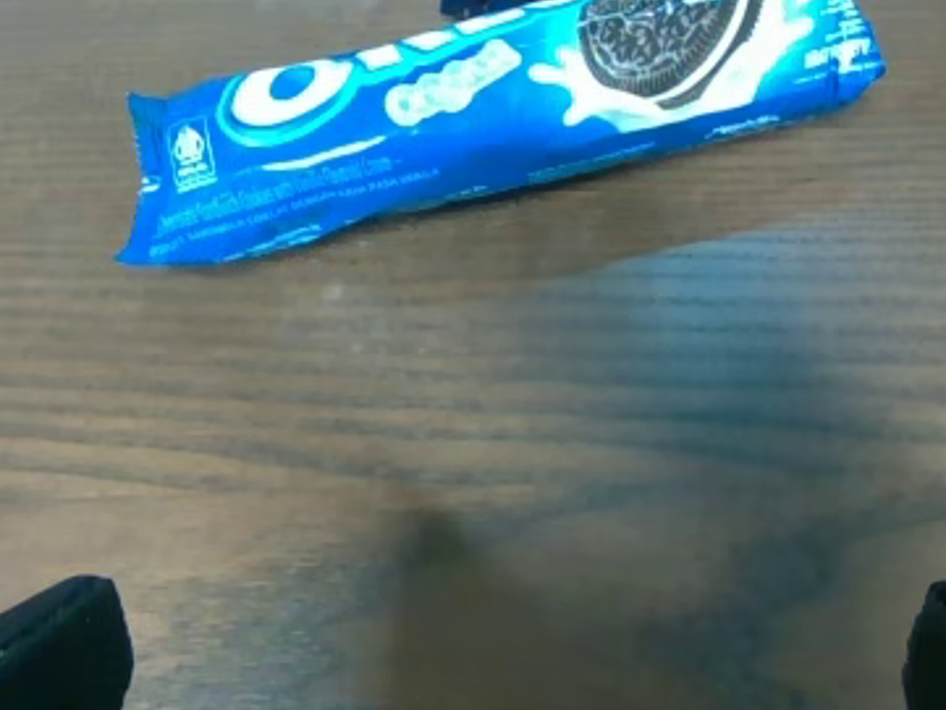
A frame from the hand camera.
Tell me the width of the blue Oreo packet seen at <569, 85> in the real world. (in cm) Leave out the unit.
4.1
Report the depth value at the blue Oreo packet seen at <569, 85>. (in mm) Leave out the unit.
193
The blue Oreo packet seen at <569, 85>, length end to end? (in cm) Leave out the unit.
17.0
